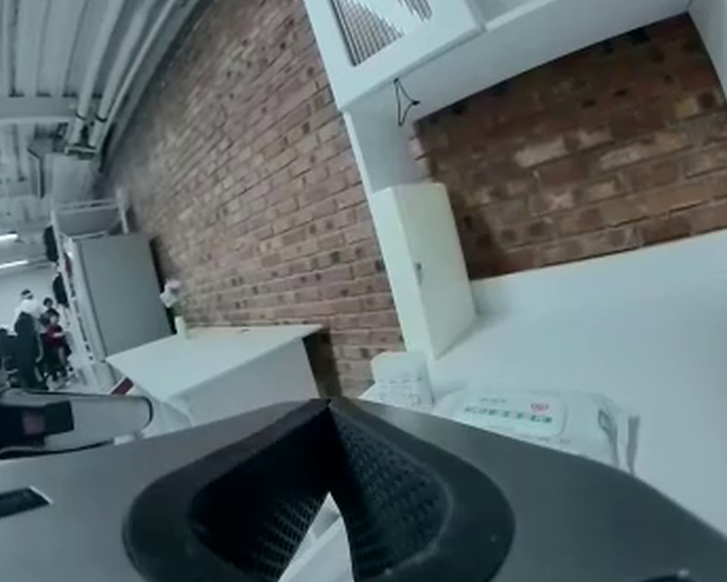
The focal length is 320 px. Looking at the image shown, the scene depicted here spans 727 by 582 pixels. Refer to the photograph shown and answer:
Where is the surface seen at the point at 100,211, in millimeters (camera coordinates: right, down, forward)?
(-2208, -600, 2119)

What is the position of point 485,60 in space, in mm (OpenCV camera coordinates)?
(233, -413, 475)

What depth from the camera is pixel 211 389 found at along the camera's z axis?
0.843 meters

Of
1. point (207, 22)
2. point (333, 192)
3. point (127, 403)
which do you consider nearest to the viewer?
point (127, 403)

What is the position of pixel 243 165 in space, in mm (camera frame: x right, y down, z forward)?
(-520, -536, 1247)

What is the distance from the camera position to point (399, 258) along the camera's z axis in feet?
1.828

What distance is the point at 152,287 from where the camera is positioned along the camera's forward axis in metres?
2.010

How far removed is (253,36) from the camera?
1011 millimetres

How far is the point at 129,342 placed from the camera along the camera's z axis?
184.0 centimetres

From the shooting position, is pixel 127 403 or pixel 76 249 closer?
pixel 127 403

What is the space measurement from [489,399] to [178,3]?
7.235 ft

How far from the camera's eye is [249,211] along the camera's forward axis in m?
1.298

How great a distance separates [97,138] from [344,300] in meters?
2.608

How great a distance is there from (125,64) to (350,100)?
1.922m

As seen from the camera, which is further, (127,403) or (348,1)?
(348,1)

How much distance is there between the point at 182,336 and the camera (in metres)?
1.508

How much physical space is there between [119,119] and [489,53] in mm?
2940

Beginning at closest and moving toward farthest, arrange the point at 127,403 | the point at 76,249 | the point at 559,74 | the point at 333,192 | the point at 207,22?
the point at 127,403 → the point at 559,74 → the point at 333,192 → the point at 207,22 → the point at 76,249

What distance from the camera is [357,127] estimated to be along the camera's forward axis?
0.574m

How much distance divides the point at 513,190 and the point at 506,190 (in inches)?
0.61

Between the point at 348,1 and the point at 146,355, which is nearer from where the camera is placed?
the point at 348,1

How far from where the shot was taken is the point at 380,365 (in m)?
0.424

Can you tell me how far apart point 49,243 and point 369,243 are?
2853 mm
